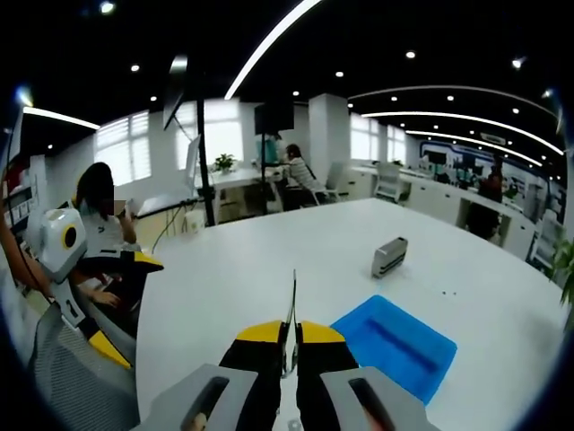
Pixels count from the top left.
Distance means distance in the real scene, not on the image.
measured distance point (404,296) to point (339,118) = 448.7 cm
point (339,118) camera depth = 375.8 cm
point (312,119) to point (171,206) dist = 440.0 cm
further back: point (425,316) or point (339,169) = point (339,169)
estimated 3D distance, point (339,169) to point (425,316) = 240.8 cm
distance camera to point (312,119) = 403.3 cm
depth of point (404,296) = 32.1 cm
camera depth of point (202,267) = 44.2 cm
